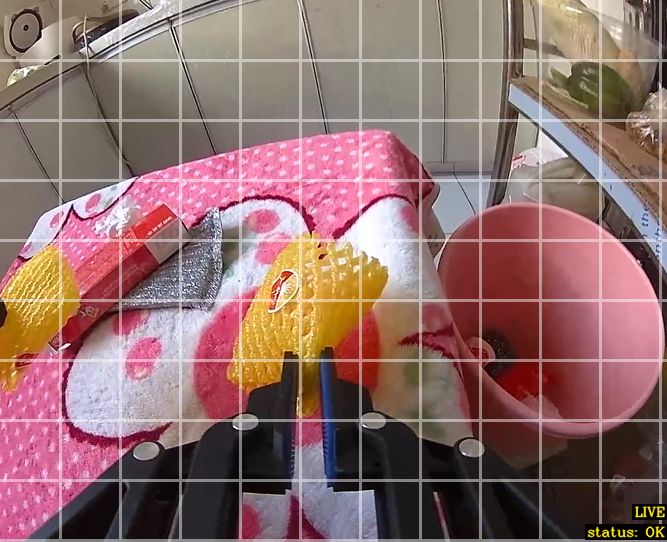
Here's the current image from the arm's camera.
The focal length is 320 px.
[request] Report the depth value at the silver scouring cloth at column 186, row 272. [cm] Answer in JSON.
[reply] {"estimate_cm": 21.8}
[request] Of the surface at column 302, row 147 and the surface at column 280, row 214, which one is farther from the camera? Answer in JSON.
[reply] {"estimate": "surface at column 302, row 147"}
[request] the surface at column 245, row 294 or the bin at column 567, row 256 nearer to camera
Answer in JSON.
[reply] {"estimate": "surface at column 245, row 294"}
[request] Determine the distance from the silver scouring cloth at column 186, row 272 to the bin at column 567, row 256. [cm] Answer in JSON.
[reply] {"estimate_cm": 36.7}
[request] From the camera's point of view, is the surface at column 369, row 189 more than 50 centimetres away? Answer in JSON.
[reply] {"estimate": false}
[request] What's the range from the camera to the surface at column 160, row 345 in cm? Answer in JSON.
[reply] {"estimate_cm": 18.7}
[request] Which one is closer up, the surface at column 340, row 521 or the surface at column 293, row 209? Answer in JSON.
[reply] {"estimate": "surface at column 340, row 521"}
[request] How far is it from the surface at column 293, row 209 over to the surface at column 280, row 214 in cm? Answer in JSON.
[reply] {"estimate_cm": 1.1}
